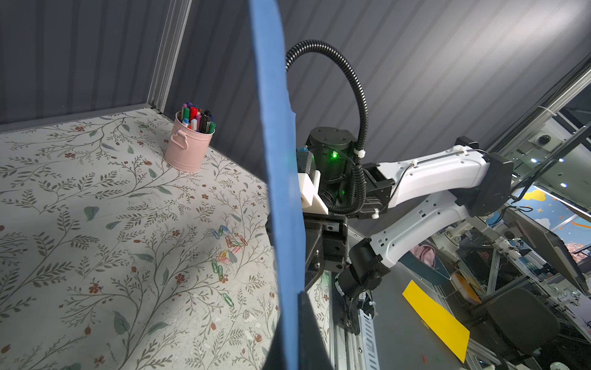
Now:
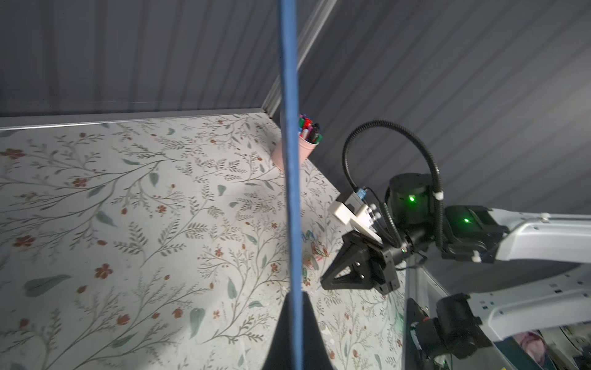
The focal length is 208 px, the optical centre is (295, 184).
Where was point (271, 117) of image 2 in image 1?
[162, 111]
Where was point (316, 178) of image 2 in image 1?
[226, 168]
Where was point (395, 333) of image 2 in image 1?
[321, 290]
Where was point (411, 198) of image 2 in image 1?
moved
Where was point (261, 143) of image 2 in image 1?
[149, 144]
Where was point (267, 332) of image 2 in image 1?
[177, 349]
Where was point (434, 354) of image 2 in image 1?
[356, 294]
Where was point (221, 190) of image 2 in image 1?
[91, 212]
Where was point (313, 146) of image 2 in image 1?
[209, 136]
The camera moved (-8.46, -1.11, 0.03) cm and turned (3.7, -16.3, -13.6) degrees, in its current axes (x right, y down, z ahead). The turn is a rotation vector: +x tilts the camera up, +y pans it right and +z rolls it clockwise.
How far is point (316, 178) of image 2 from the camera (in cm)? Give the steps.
Match in image 1: (226, 168)
Lens distortion: small
Without the rotation = (226, 168) rotated by (-3.7, 16.3, 13.6) degrees = (291, 174)
Disparity in x = 291 - 316 = -25 px
Pixels from centre = 291 - 295 = -4 px
Depth = (focal length * move right - pixels from centre * move ahead) / disparity = (208 * (-8.46) - (-4) * 0.03) / (-25) = (-1759.68 - (-0.12)) / (-25) = -1759.56 / (-25) = 70.4 cm
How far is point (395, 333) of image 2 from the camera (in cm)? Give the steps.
Match in image 1: (321, 290)
Lens distortion: small, but non-square pixels can throw off triangulation
Depth by eye ≈ 46.6 cm
